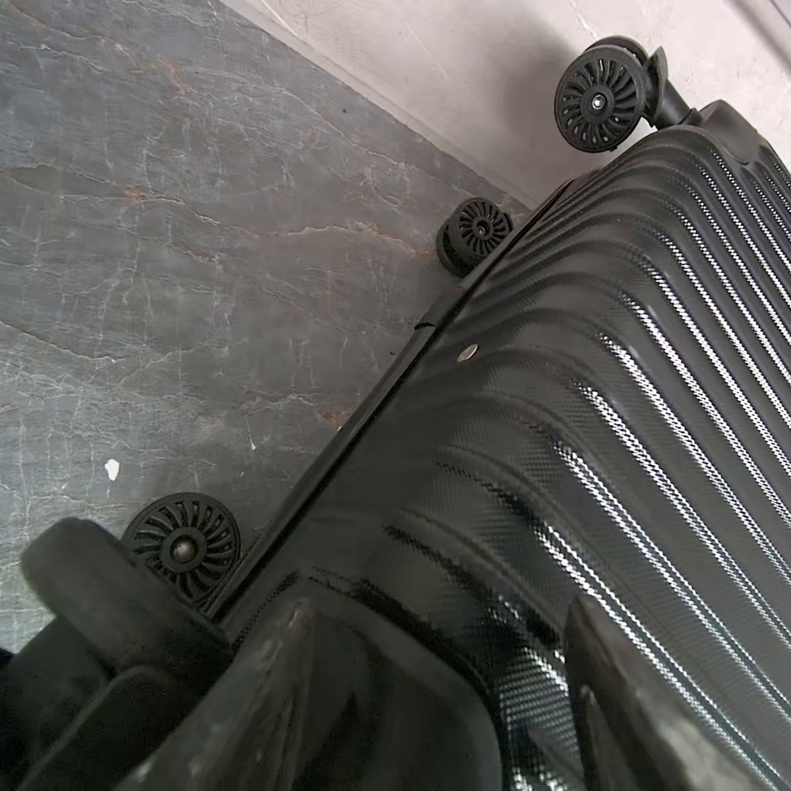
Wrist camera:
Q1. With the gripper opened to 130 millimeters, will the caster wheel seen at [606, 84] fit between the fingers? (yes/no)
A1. Yes

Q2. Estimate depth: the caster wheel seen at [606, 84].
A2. Around 0.265 meters

